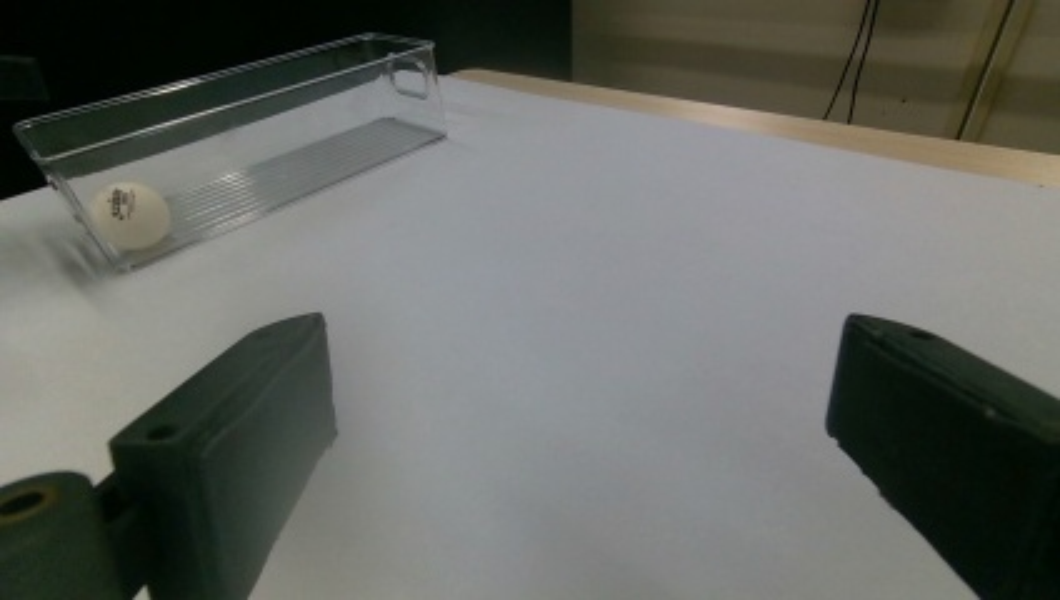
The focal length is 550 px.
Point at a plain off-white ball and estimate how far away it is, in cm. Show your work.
Location: (131, 208)
Opposite edges: (130, 183), (130, 248)
Size in pixels = 248 - 183 = 65 px
True size: about 3.8 cm
Depth = focal length * true size / size in pixels = 550 * 3.8 / 65 = 32.2 cm
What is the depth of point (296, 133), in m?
0.356
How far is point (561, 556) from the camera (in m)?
0.160
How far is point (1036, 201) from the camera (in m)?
0.281
